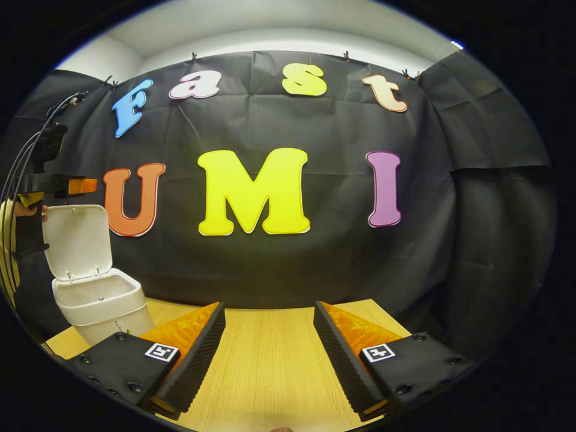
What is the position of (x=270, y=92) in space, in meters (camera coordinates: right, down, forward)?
(-0.060, -0.588, 0.641)

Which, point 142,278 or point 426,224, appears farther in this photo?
point 426,224

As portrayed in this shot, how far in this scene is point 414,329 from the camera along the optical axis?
0.729 m

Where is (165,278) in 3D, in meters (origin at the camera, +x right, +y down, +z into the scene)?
(-0.463, 0.271, 0.584)

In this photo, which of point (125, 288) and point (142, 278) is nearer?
point (125, 288)

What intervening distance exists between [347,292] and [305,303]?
0.177m

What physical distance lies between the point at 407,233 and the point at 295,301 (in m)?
0.540

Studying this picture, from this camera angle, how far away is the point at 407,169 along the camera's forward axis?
650 mm

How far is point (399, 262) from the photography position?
26.62 inches

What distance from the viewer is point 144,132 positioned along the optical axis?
594 millimetres

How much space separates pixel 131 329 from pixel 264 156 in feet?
2.220

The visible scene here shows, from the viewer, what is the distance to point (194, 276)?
0.603 metres

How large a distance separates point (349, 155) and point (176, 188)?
63.8 cm

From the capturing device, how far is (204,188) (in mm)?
604

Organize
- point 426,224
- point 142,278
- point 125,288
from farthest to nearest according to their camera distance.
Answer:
point 426,224, point 142,278, point 125,288

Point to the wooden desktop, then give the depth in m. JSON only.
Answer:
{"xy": [269, 366], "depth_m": 0.355}

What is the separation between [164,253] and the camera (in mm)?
584

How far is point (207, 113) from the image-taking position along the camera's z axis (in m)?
0.613
